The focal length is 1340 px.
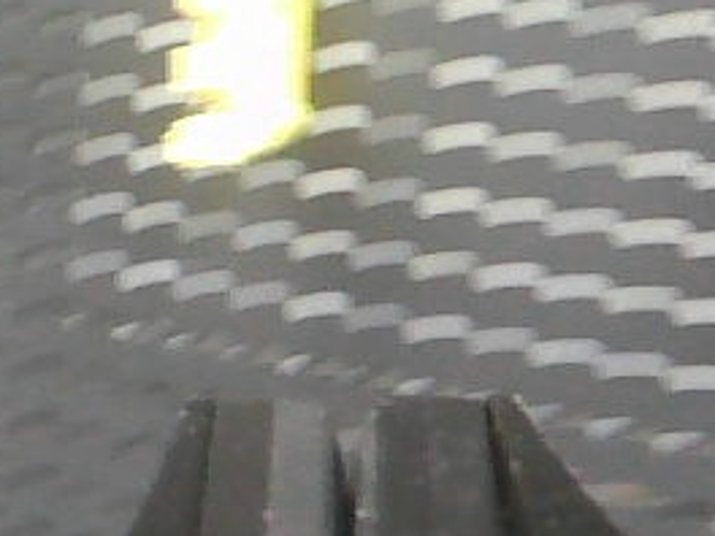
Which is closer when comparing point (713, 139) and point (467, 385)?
point (713, 139)

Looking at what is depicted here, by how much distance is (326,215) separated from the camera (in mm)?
336

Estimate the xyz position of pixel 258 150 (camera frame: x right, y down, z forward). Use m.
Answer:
(-0.025, -0.029, 0.333)

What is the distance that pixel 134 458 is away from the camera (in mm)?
370

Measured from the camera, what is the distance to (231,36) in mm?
310

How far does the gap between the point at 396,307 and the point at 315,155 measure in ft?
0.141

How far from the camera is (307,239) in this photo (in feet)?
1.114

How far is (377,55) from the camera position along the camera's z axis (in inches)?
12.64

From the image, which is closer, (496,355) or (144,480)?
(496,355)

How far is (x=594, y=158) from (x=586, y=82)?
1.8 centimetres

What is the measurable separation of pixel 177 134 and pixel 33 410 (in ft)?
0.298

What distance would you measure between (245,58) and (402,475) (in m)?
0.224

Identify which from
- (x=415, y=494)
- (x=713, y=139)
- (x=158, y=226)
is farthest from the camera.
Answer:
(x=158, y=226)

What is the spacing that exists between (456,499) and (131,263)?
0.267 metres

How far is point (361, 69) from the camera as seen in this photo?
0.323 metres

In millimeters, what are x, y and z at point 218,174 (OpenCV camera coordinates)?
(-36, -24, 343)

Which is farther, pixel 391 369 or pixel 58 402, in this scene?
pixel 58 402

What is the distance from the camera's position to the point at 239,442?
0.104 m

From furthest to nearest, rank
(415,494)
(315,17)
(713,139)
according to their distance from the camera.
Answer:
(315,17), (713,139), (415,494)

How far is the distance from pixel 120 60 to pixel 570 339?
13.5cm

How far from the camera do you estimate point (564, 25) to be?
30.4 centimetres

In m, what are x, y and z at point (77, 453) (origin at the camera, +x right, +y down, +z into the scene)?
(-0.077, 0.051, 0.376)

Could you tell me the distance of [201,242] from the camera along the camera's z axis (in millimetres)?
349
